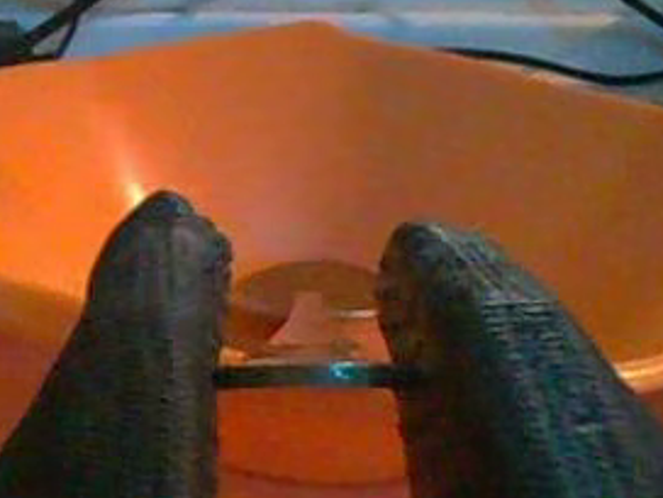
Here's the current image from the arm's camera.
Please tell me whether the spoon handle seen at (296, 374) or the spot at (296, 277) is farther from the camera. the spot at (296, 277)
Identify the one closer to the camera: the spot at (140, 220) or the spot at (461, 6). the spot at (140, 220)
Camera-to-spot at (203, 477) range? around 0.065 metres
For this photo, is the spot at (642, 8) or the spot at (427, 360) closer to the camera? the spot at (427, 360)
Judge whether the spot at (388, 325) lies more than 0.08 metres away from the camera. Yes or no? yes
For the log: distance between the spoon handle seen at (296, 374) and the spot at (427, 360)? around 0.013 metres
